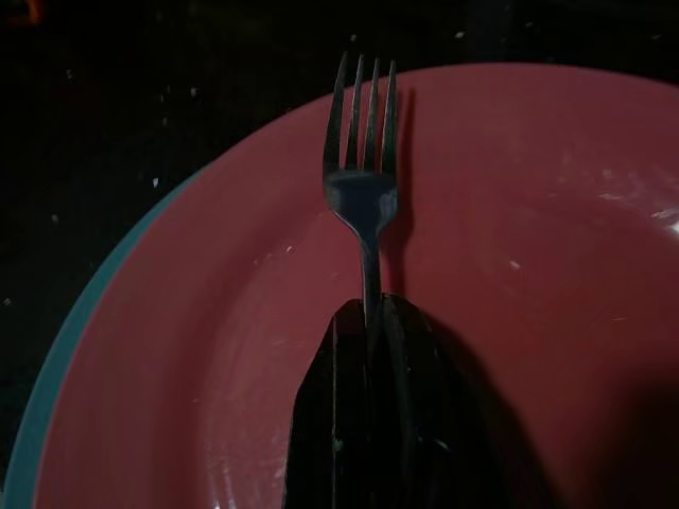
1. How far from the camera would you say the pink plate at (509, 298) is (inches)?
around 4.5 inches
2. What is the distance between the camera and point (480, 126) (inches)?
around 5.3 inches
3. Depth check: which is nearer the camera, point (326, 243) or point (539, 374)?
point (539, 374)
4. How far is the fork at (361, 191) from where the picture was taken (inches)?
around 4.6 inches
